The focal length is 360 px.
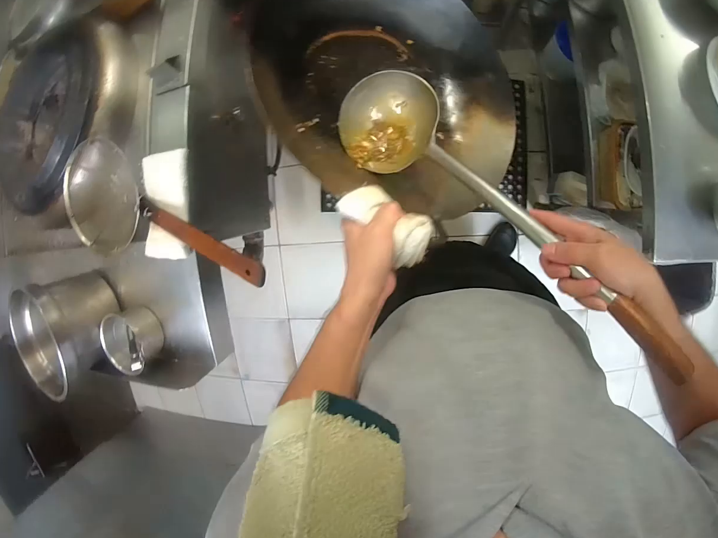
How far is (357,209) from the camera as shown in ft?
1.222

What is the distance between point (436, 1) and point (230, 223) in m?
0.694

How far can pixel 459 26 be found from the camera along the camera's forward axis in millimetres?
511

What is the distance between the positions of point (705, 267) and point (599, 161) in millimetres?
606

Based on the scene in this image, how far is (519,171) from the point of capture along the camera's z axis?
46.64 inches

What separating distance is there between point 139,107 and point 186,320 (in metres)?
0.467

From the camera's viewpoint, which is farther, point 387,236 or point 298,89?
point 298,89

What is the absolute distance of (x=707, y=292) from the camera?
2.298ft

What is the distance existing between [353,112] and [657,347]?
0.461 metres

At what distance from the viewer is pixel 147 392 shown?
1877mm

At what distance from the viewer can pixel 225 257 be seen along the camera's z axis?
0.498 m

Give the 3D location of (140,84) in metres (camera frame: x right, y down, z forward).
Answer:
(-0.487, -0.392, 0.609)

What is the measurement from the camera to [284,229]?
55.19 inches

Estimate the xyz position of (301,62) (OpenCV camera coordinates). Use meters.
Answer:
(-0.087, -0.289, 0.448)

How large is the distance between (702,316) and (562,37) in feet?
2.797

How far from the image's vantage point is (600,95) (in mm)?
598

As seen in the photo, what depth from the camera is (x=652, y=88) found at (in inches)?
13.62

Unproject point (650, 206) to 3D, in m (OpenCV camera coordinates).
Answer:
(0.417, -0.091, 0.394)

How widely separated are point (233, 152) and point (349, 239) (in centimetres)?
54.9
